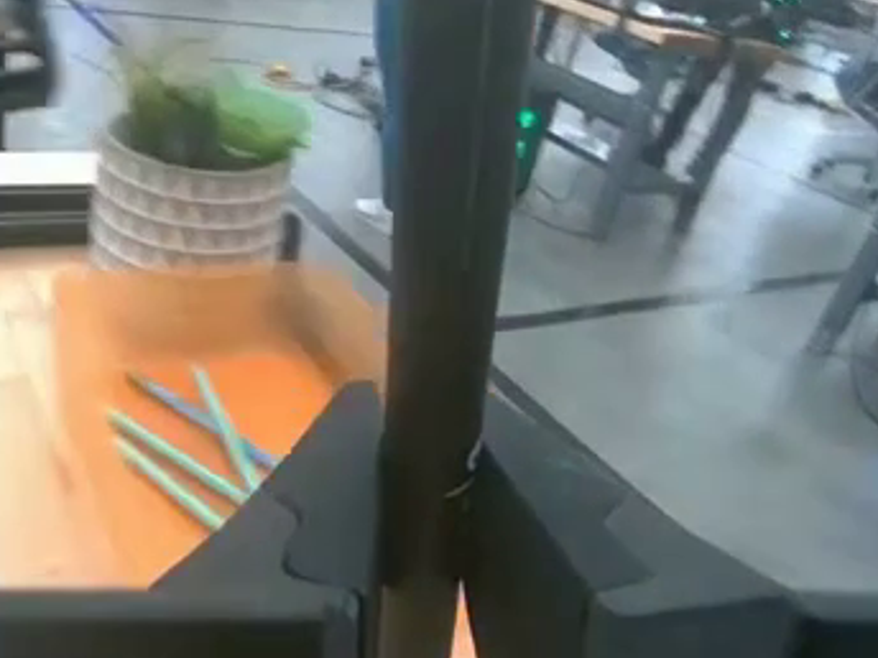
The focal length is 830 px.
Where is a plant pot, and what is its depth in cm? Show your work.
Position in the image: (174, 220)
Edge pixels: (95, 195), (283, 213)
Apparent size = sqrt((283 - 95)^2 + (213 - 195)^2) = 189 px
Actual size ≈ 12.8 cm
Distance = focal length * actual size / apparent size = 830 * 12.8 / 189 = 56.2 cm
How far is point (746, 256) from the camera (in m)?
3.587
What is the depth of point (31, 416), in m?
0.484
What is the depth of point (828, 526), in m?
2.033
